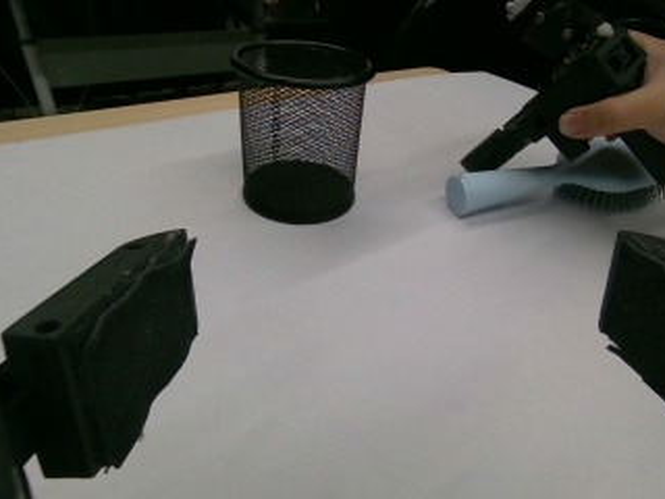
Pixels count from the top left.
- the cup at 310,152 aperture needed (centimetres): 7.6
- longest side of the cup at 310,152 (centimetres): 12.5
- farthest of the hairbrush at 603,181 and the cup at 310,152: hairbrush
